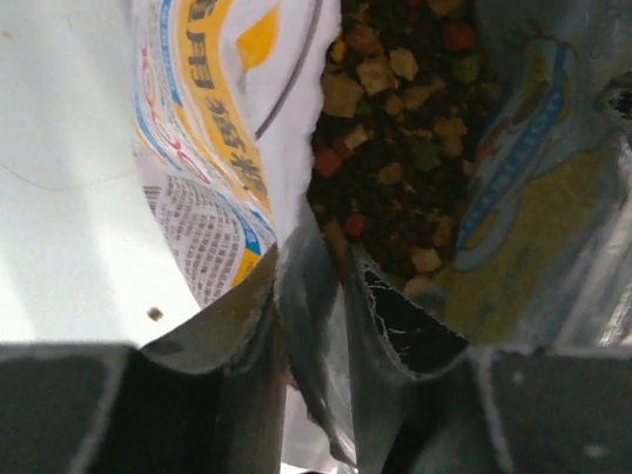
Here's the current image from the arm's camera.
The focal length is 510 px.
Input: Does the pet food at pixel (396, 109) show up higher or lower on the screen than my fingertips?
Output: The pet food at pixel (396, 109) is higher in the photo.
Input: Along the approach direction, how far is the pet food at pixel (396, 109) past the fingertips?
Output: Around 117 millimetres forward.
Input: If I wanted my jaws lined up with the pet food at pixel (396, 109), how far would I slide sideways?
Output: 41 millimetres right, more or less.
